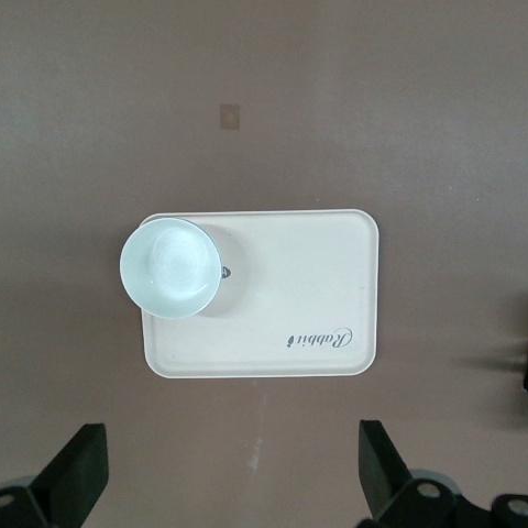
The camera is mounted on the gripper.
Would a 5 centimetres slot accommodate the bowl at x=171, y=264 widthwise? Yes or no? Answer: No.
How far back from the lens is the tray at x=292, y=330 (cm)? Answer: 57 centimetres.
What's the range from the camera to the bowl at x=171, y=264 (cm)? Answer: 54 centimetres.
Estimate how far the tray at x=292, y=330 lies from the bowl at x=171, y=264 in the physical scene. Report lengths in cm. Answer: 18 centimetres.
